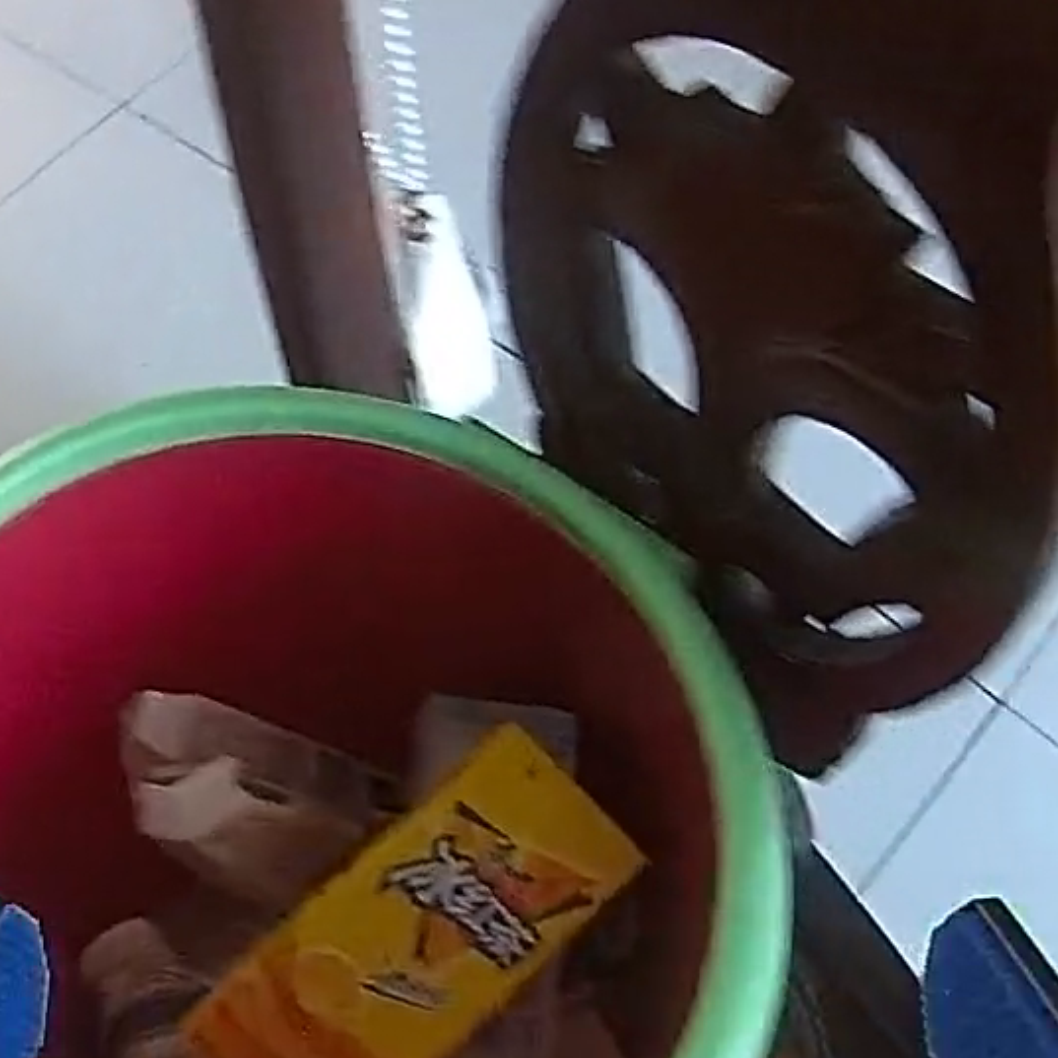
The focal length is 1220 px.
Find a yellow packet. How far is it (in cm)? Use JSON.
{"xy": [440, 921], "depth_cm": 33.6}
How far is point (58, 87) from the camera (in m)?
1.40
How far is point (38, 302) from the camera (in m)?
1.24
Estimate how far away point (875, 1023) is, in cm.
41.3
